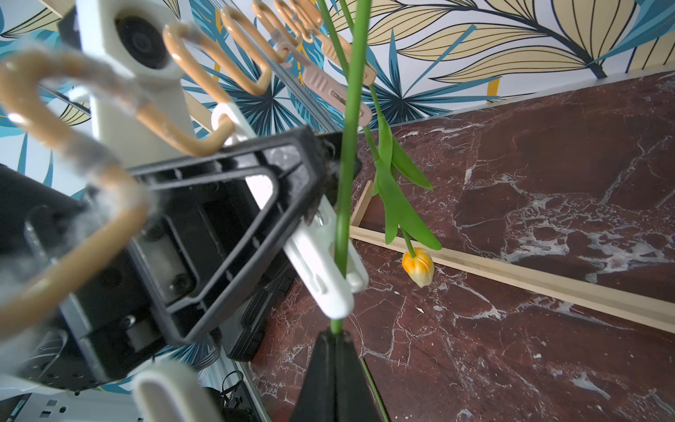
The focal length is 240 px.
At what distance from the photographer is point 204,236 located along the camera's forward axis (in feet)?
0.308

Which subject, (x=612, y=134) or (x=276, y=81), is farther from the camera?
(x=276, y=81)

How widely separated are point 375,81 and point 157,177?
0.648 meters

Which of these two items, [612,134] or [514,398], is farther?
[612,134]

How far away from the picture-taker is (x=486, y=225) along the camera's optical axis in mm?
376

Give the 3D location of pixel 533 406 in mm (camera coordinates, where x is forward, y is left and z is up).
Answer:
(251, -214, -196)

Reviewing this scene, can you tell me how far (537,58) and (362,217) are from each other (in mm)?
421

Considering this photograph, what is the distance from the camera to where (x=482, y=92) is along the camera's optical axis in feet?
1.671

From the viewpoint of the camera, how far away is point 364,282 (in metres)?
0.093

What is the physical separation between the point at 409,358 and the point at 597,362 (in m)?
0.200

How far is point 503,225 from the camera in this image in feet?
1.178

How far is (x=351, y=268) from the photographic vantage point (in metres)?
0.092

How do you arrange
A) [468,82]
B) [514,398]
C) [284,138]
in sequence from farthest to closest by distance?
[468,82] > [514,398] > [284,138]

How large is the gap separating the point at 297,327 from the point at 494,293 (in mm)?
395

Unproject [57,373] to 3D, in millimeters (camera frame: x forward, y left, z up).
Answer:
(153, 176, -100)

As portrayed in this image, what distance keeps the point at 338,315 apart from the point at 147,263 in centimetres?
7.0

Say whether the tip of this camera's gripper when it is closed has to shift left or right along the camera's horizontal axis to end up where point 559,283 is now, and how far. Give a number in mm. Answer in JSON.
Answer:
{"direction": "right", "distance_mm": 243}

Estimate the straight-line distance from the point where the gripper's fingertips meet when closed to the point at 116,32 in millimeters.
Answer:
149

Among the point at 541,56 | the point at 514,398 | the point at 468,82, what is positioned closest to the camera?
the point at 514,398

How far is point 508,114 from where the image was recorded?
0.449 m

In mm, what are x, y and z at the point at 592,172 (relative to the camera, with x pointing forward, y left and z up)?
(319, -352, 45)

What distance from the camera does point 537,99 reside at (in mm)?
426

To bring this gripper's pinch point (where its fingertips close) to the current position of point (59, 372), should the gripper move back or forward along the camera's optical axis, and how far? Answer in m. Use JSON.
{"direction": "forward", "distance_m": 0.057}

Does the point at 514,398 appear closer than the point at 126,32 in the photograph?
No

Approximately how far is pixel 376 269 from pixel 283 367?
280 mm

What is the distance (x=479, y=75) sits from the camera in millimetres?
486

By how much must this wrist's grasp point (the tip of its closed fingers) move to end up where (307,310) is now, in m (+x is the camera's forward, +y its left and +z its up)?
(0.448, 0.055, -0.169)
